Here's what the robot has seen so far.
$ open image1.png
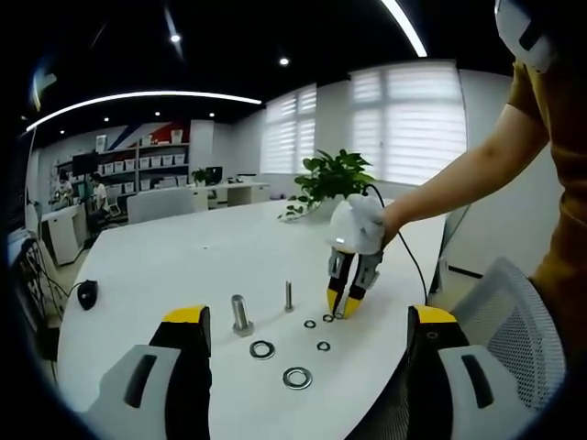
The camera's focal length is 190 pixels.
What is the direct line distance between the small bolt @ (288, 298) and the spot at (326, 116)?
2.97 m.

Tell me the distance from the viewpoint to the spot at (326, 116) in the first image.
2.65 m.

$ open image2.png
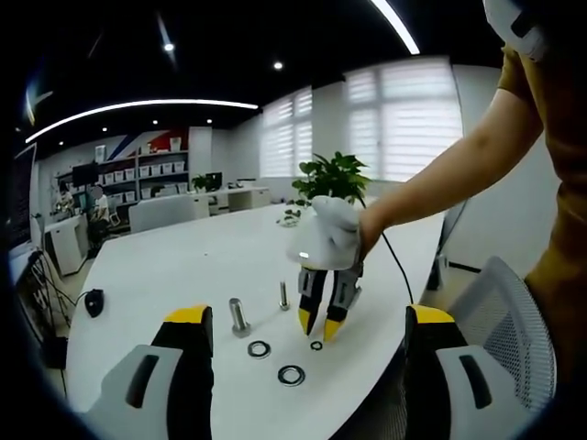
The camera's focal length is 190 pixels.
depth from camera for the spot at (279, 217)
1.12 m.

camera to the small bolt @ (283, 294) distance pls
0.33 m.

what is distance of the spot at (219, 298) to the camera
0.36 m.

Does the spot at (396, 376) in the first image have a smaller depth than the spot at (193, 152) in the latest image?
Yes.

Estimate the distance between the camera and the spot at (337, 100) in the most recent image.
2.44 m.

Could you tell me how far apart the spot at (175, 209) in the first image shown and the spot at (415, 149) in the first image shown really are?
2.40 m.

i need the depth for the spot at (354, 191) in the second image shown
0.99 m.

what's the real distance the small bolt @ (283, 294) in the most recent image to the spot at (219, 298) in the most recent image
0.15 m.

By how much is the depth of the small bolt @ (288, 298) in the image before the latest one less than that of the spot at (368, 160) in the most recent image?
2.02 m.

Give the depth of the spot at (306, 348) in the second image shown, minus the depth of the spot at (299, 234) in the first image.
-0.50 m.

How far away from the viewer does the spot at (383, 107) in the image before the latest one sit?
2.02 m.

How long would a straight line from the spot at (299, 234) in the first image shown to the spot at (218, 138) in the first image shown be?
4.76 m.

